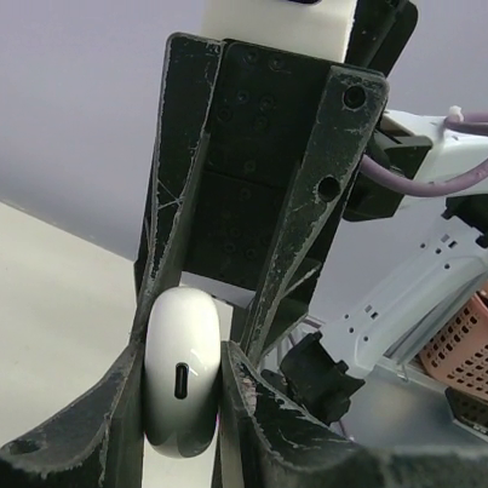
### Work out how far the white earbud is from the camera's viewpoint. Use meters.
Roughly 0.118 meters from the viewpoint.

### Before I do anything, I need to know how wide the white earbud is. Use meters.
That'd be about 0.019 meters.

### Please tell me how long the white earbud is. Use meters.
About 0.045 meters.

